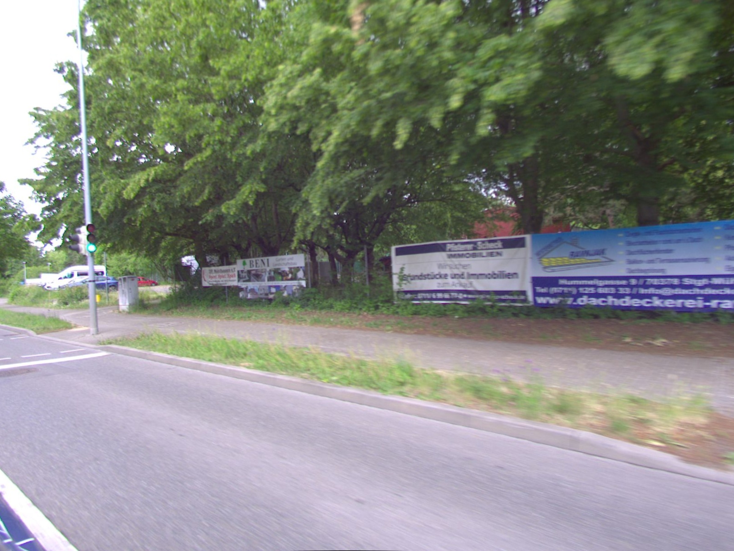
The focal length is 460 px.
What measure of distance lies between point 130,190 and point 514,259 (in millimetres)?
11497

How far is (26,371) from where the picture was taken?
8133mm

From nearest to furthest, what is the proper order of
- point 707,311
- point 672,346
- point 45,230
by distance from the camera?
point 672,346 < point 707,311 < point 45,230

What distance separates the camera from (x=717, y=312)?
27.5ft

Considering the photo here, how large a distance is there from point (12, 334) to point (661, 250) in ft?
64.0

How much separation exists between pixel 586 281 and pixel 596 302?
0.46 m

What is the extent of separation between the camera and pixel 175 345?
9.89 meters

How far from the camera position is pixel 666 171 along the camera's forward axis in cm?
981

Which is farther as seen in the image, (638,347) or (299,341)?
(299,341)

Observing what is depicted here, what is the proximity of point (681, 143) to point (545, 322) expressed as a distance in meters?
4.08

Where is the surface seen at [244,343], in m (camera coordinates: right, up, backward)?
(-2.59, -1.40, -9.59)

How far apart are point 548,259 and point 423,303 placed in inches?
132

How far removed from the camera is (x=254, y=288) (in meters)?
17.3

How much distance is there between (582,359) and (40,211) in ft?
65.5

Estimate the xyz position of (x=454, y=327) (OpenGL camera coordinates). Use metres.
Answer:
(1.91, -1.11, -10.16)

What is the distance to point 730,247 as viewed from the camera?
8270 millimetres

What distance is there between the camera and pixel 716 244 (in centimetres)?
838

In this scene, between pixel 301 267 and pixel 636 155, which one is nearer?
pixel 636 155

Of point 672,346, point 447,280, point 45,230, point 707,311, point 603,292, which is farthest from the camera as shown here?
point 45,230

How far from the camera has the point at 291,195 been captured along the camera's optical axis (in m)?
14.1

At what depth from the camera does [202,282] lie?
19.7 m

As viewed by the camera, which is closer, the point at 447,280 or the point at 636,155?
the point at 636,155

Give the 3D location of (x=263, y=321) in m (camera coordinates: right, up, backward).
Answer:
(-3.23, -1.37, -14.06)
